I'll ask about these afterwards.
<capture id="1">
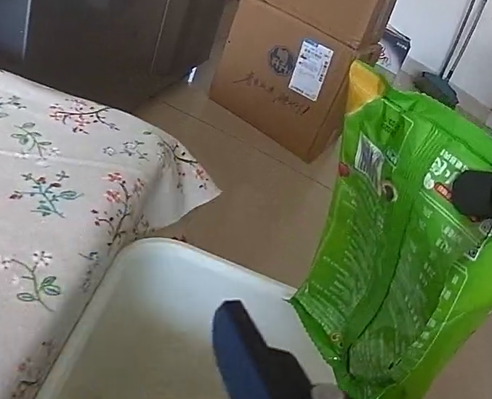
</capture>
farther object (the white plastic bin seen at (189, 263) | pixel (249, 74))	pixel (249, 74)
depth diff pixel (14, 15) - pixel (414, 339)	23.5 cm
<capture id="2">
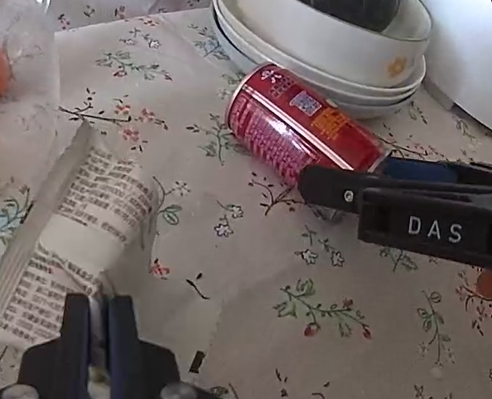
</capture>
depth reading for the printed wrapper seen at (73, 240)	12.1 cm
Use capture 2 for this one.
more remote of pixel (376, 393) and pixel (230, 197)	pixel (230, 197)
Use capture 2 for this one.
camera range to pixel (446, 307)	24.1 cm
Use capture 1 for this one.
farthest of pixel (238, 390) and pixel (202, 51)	pixel (202, 51)
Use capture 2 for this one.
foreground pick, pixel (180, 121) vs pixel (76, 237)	pixel (76, 237)
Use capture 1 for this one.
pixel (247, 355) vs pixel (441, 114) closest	pixel (247, 355)
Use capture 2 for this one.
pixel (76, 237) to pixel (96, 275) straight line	1.3 cm
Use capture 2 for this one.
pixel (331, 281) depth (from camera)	22.6 cm
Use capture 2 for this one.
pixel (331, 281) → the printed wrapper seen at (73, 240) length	14.5 cm
